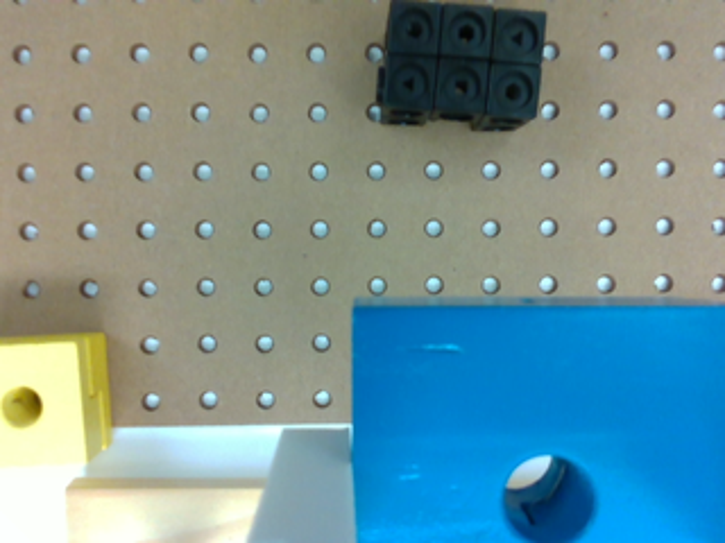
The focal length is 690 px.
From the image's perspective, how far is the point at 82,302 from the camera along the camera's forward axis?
12.04 inches

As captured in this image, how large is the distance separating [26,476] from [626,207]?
0.948ft

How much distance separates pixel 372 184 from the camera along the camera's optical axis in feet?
0.998

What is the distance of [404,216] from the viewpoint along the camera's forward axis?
305mm

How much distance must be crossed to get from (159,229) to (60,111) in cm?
6.6

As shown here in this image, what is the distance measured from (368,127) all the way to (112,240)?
0.122 m

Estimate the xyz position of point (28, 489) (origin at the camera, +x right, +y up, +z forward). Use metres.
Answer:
(-0.148, -0.097, 0.308)

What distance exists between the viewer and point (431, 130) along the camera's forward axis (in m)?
0.303

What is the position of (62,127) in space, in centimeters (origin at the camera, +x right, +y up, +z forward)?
(-13.0, 6.1, 30.2)

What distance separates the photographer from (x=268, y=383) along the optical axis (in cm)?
30.8

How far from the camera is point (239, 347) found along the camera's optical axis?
0.307 meters

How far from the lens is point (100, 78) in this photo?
0.989ft

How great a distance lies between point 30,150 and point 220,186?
0.272ft

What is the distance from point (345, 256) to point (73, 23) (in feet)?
0.503

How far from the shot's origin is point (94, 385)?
0.293m

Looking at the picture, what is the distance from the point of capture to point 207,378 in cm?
30.8

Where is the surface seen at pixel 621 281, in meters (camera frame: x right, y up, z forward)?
(0.114, -0.005, 0.308)

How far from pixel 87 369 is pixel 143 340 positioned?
1.09 inches
